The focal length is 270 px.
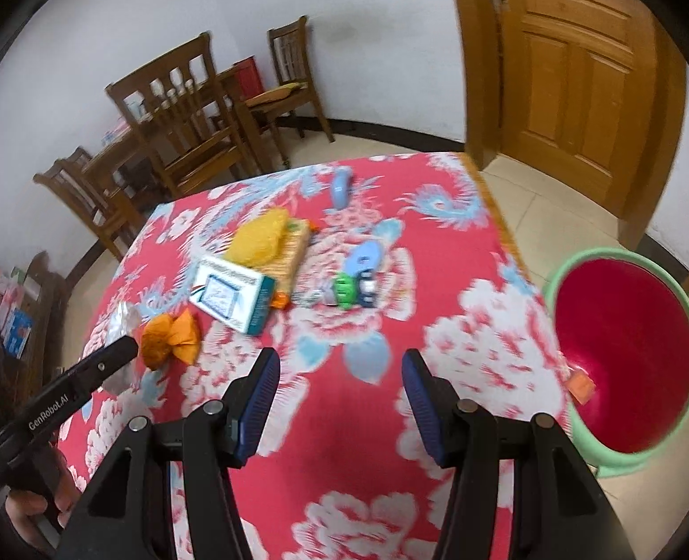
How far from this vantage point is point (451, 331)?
18.4cm

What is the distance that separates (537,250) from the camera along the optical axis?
0.842 meters

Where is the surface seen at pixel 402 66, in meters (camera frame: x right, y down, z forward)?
(0.294, -1.075, 1.041)

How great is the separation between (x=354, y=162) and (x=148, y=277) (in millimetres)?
334

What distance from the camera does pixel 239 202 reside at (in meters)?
0.362

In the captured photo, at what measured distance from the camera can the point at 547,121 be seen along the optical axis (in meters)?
0.880

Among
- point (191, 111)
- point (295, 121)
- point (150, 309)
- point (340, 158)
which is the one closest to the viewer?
point (150, 309)

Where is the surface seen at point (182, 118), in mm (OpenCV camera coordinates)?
(-599, -606, 752)

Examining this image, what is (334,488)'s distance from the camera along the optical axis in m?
0.134

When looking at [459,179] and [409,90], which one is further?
[409,90]

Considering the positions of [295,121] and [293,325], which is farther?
[295,121]

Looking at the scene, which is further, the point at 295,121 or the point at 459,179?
the point at 295,121

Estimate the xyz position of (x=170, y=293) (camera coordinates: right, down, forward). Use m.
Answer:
(-0.207, 0.015, 0.278)

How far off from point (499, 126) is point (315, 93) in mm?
1110

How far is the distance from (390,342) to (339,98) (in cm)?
179.0

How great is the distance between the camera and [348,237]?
0.870 feet

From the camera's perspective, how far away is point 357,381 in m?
0.177

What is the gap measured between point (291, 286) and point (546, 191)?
1362 mm

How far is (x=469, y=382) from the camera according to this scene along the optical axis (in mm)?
158

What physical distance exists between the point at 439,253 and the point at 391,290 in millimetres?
58

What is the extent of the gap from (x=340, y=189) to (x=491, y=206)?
0.166m

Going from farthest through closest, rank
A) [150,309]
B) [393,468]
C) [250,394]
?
[150,309] → [393,468] → [250,394]

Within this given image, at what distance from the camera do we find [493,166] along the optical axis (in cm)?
118.9
